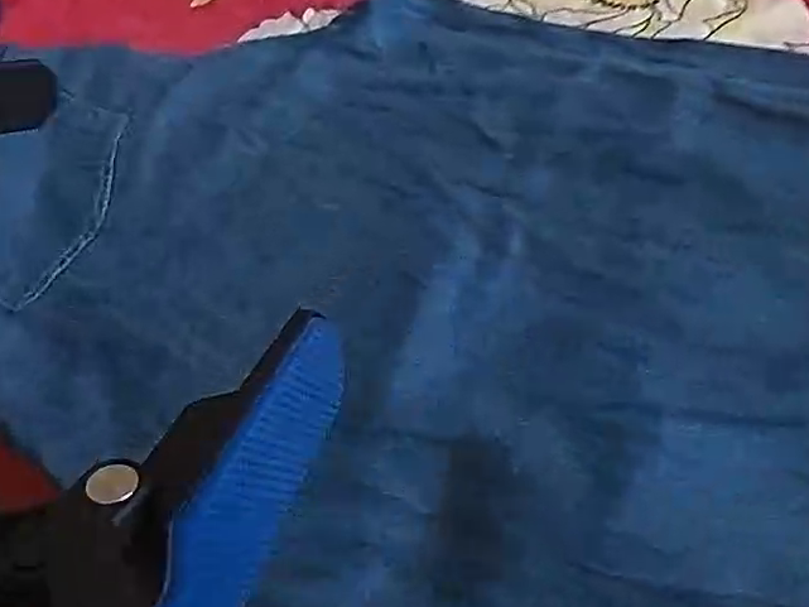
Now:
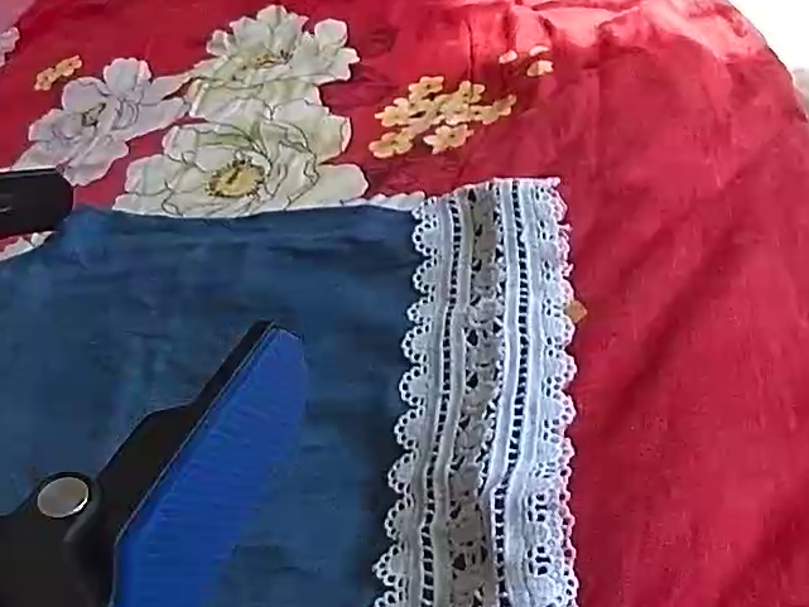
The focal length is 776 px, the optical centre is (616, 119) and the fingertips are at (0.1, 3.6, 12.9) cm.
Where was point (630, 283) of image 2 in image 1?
out of view
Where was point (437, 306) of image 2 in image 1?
out of view
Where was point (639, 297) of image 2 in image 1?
out of view
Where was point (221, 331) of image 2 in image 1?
[632, 207]
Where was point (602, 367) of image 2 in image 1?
out of view
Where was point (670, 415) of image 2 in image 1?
out of view
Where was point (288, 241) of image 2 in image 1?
[738, 90]
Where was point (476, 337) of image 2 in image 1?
out of view
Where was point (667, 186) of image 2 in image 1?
out of view
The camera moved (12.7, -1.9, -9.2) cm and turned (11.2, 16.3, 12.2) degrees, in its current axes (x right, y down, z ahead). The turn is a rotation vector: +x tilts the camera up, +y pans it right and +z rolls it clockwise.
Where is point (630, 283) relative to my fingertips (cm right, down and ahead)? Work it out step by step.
Match in image 1: out of view, so can't triangulate
Estimated depth: about 31.6 cm
Right of the camera = (x - centre x) * depth / focal length = (630 - 616) * 31.6 / 776 = 0.6 cm
Down from the camera = (y - centre y) * depth / focal length = (283 - 119) * 31.6 / 776 = 6.7 cm
From the fingertips = (right, down, depth) - fingertips = (0.6, 6.7, 31.6) - (0.1, 3.6, 12.9) = (0.5, 3.1, 18.7) cm
Between the fingers? no
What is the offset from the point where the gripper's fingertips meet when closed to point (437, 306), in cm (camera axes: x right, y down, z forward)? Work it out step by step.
Match in image 1: out of view, so can't triangulate
Estimated depth: about 30.7 cm
Right of the camera: about -7.4 cm
Down from the camera: about 7.7 cm
From the fingertips = (right, down, depth) - fingertips = (-7.4, 7.7, 30.7) - (0.1, 3.6, 12.9) = (-7.5, 4.1, 17.8) cm
Between the fingers? no
